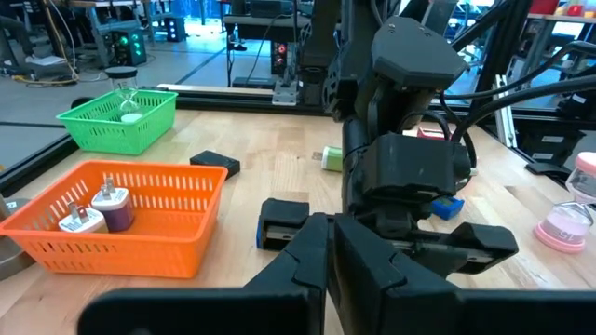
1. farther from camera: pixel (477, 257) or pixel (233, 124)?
Pixel (233, 124)
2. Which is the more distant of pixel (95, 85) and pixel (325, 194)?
Pixel (95, 85)
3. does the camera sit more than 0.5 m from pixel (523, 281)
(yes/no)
No
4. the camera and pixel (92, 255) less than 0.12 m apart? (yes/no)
No
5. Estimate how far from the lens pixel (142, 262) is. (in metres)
Approximately 0.24 m
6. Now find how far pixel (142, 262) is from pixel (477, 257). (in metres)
Approximately 0.25 m
